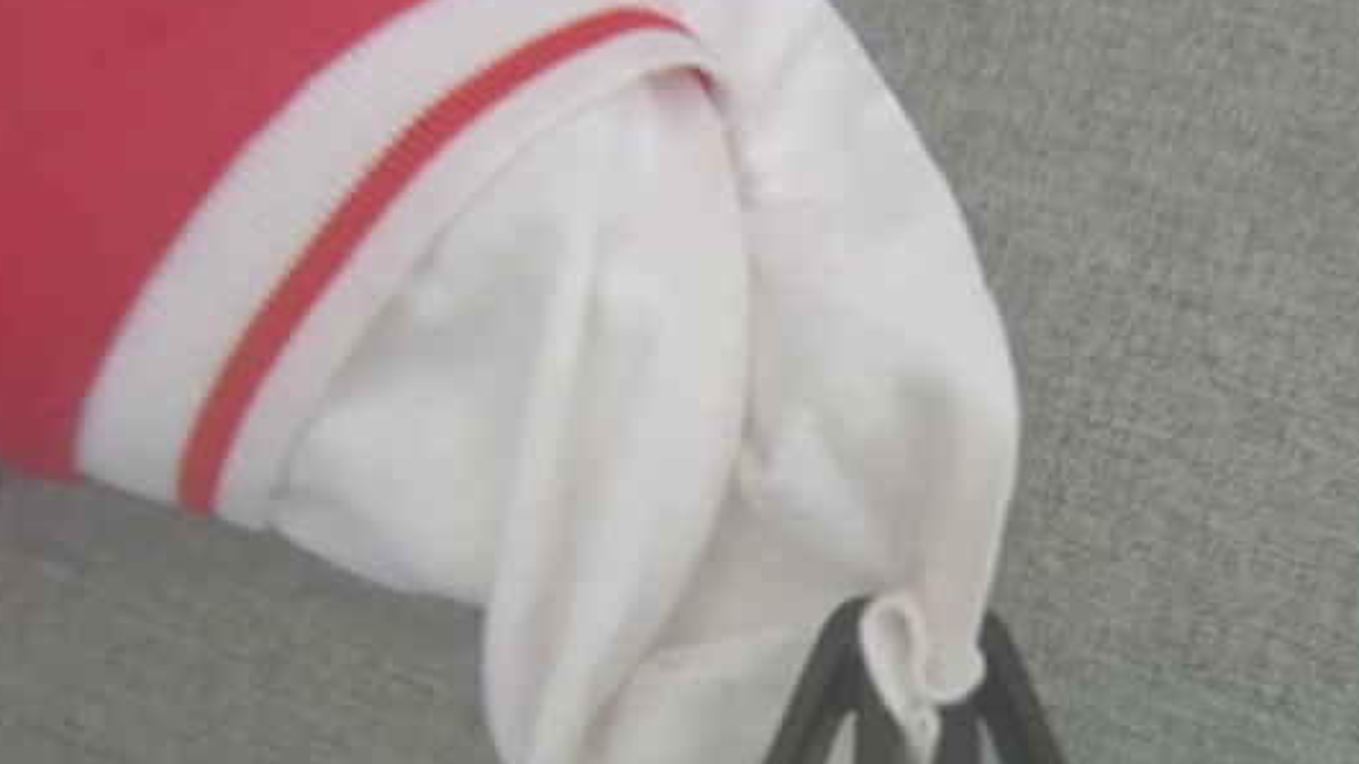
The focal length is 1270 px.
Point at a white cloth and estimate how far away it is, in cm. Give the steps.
Position in the image: (665, 426)
Edges: (390, 582), (945, 181)
Size in pixels = sqrt((945 - 390)**2 + (582 - 181)**2) = 685 px
Physical size ~ 6.5 cm
Distance = focal length * physical size / size in pixels = 1270 * 6.5 / 685 = 12.1 cm
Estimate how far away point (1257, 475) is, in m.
0.130
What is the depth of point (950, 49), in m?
0.144
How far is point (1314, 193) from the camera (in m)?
0.137
